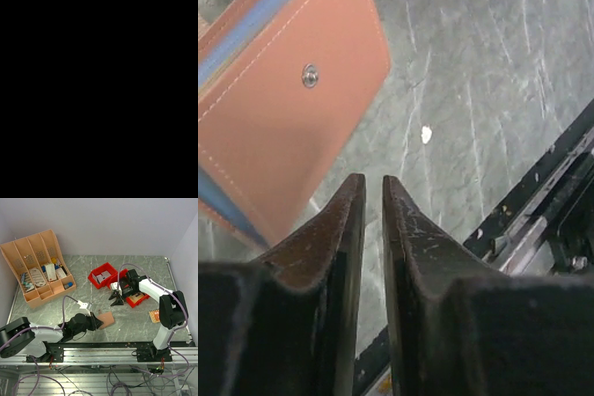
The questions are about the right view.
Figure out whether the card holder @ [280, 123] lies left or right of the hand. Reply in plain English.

The lateral correction needed for the card holder @ [280, 123] is to the left.

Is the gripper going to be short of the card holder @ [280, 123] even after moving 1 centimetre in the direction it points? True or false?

True

